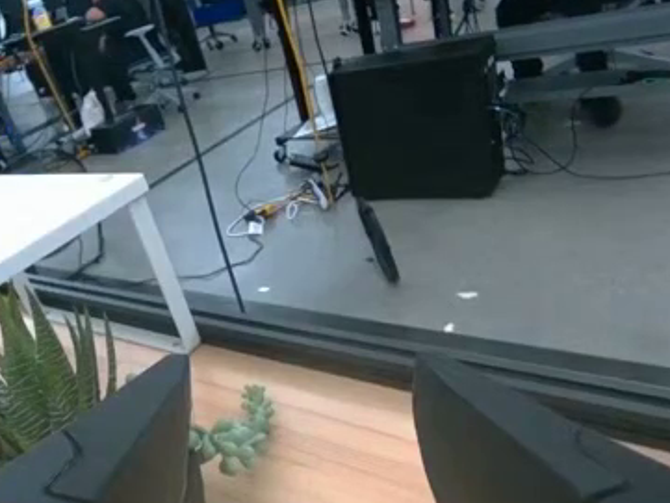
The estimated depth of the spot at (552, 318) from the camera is 70.2 inches.
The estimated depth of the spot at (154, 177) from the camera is 150.5 inches.
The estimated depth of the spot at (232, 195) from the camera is 126.0 inches.
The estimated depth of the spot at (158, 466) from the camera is 3.1 inches.
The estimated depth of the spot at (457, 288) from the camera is 78.9 inches.
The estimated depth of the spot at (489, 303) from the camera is 74.8 inches.
